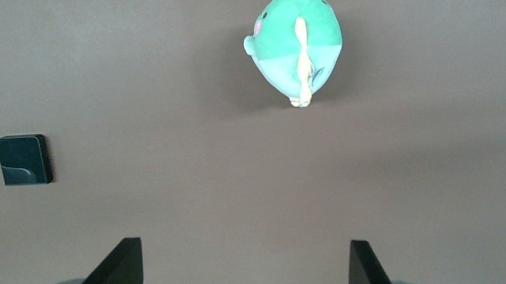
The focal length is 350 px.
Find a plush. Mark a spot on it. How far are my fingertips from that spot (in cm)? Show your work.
Where the fingertips would meet: at (249, 248), depth: about 16.4 cm
Plush: at (293, 47), depth: about 38.5 cm
Ahead = object depth - fingertip depth = 38.5 - 16.4 = 22.1 cm
Right of the fingertips: about 3.4 cm
Down from the fingertips: about -13.8 cm
Distance = sqrt(ahead^2 + right^2 + down^2) = sqrt(22.1^2 + 3.4^2 + (-13.8)^2) = 26.3 cm
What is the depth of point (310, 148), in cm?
59.4
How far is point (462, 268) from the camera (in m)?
0.63
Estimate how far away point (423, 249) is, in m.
0.63
